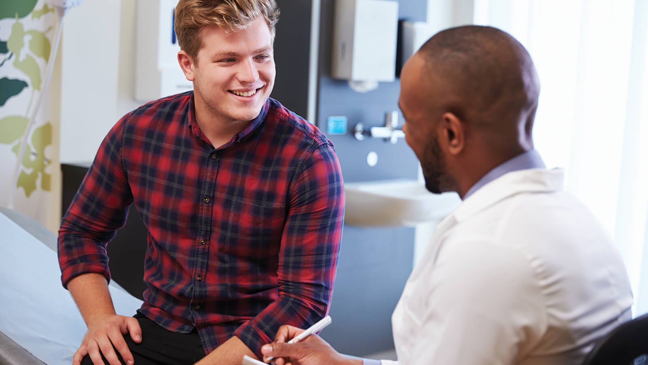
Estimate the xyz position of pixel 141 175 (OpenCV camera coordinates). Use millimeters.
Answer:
(-401, -15, 1326)

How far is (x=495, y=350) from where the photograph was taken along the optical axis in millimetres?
635

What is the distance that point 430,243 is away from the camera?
76 cm

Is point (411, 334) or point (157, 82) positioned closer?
point (411, 334)

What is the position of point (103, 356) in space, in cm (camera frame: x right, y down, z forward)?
(-44, 35, 121)

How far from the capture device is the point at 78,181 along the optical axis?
2.09 m

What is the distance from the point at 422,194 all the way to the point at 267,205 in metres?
1.49

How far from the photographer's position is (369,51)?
237 cm

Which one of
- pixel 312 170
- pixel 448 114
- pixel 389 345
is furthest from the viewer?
pixel 389 345

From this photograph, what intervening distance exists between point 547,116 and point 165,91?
4.98ft

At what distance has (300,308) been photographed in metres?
1.18

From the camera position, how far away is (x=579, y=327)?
25.8 inches

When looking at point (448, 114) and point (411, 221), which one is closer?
point (448, 114)

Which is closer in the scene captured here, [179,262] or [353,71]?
[179,262]

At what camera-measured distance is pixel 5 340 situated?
4.24ft

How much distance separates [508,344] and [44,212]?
6.51ft

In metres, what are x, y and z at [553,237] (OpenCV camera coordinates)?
(0.25, 0.06, 0.66)

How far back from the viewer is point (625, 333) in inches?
23.7

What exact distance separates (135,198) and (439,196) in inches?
51.4

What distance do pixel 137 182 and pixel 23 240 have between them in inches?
26.9

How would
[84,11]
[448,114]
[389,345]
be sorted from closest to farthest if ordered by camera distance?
[448,114] < [84,11] < [389,345]

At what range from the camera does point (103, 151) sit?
1.36 m

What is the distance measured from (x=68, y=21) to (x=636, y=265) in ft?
7.22
